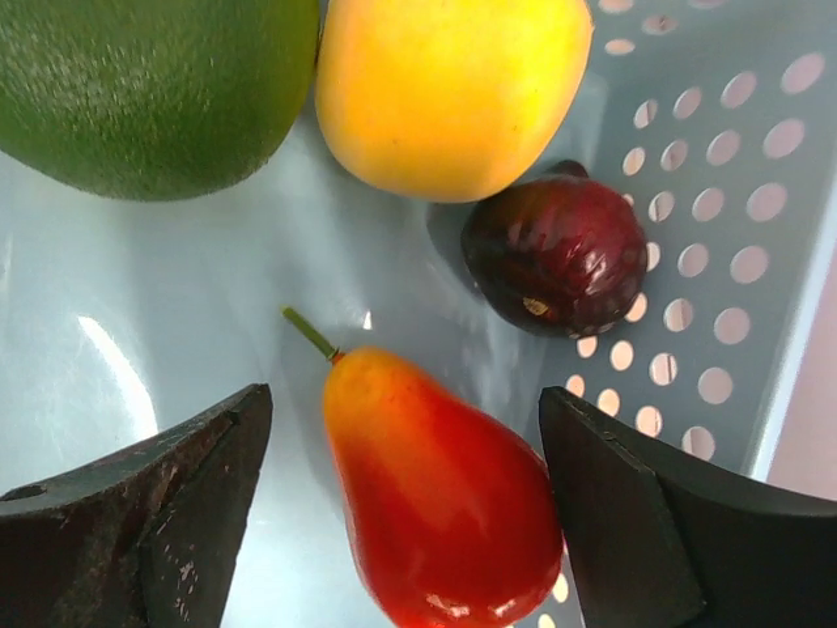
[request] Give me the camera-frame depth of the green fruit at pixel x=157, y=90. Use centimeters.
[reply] 9.1 cm
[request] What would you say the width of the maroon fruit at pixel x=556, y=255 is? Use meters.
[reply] 0.045 m
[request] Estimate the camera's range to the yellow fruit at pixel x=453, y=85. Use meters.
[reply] 0.101 m
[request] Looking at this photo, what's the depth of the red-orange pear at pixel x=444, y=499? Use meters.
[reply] 0.108 m
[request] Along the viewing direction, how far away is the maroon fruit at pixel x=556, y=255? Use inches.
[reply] 5.0 in
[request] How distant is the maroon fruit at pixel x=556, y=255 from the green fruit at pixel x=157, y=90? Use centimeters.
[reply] 9.2 cm
